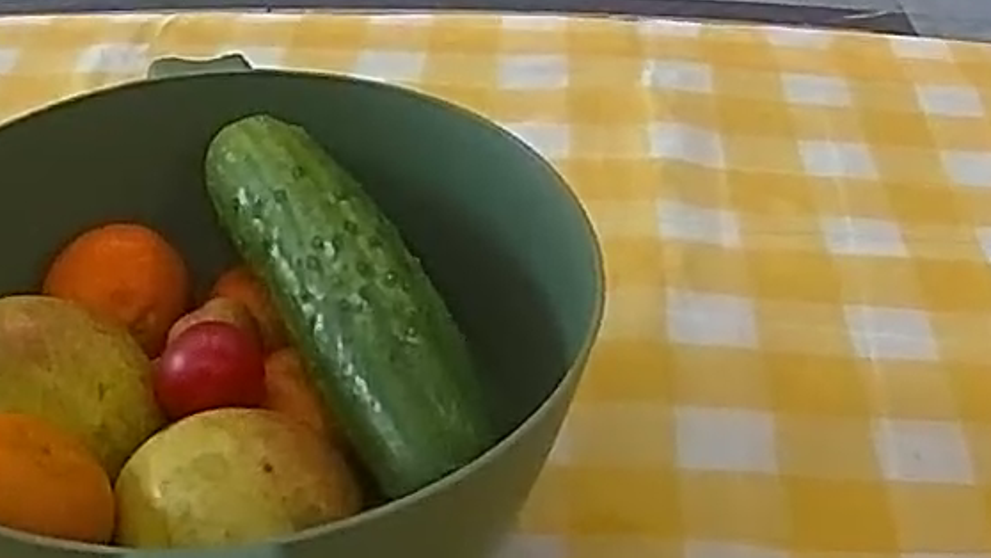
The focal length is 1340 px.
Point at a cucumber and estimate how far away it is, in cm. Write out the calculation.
Pixel: (384, 354)
Endpoints: (289, 327), (414, 256)
Size in the image = √((414 − 289)² + (327 − 256)²) = 144 px
Actual size ≈ 3.6 cm
Distance from the camera = focal length × actual size ÷ size in the image = 1340 × 3.6 ÷ 144 = 33.5 cm
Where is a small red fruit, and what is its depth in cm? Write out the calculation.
Pixel: (206, 361)
Endpoints: (154, 376), (261, 359)
Size in the image = √((261 − 154)² + (376 − 359)²) = 108 px
Actual size ≈ 2.8 cm
Distance from the camera = focal length × actual size ÷ size in the image = 1340 × 2.8 ÷ 108 = 34.7 cm
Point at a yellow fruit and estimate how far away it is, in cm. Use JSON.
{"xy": [20, 354], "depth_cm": 32.8}
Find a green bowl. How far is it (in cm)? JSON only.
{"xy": [483, 210], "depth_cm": 37.3}
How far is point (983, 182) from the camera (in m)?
0.485
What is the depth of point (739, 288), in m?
0.439
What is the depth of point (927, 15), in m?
1.535
